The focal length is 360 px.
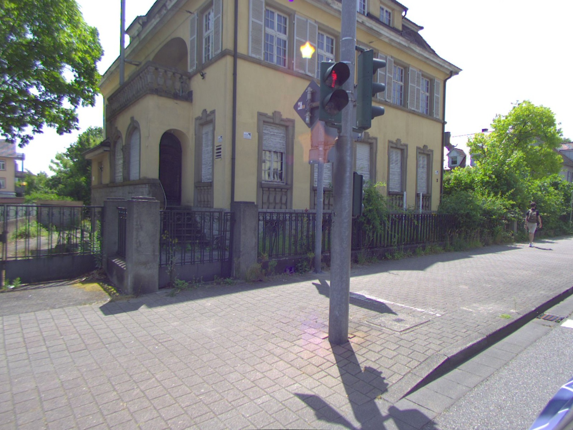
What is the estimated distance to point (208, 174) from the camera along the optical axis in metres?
12.4

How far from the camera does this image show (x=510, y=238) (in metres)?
16.1

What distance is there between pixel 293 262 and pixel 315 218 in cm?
588

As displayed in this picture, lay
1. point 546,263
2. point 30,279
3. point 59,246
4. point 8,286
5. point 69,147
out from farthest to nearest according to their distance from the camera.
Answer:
1. point 69,147
2. point 59,246
3. point 546,263
4. point 30,279
5. point 8,286

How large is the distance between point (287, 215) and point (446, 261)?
16.3 feet

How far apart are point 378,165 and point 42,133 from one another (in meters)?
15.2

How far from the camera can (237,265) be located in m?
6.88

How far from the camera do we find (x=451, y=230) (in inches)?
484

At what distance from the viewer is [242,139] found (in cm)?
1141

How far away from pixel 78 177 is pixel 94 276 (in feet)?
127

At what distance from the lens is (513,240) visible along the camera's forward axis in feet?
53.3

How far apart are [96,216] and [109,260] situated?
89cm

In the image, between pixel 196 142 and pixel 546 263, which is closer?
pixel 546 263

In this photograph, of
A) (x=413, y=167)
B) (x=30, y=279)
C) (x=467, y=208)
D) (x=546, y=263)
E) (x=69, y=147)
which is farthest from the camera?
(x=69, y=147)

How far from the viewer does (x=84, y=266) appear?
23.1 ft

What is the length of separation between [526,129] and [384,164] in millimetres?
25661

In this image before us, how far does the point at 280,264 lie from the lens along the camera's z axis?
7415 mm

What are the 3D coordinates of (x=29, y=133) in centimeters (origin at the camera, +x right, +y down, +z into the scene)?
(-1113, -340, 1541)

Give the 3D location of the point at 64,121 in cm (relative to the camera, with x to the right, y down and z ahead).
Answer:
(-1017, -412, 1629)

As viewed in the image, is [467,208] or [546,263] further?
[467,208]

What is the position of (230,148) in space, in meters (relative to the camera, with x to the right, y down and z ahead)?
(-1.77, -2.02, 11.14)

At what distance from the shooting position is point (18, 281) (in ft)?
20.0

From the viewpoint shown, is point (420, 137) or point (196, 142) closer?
point (196, 142)
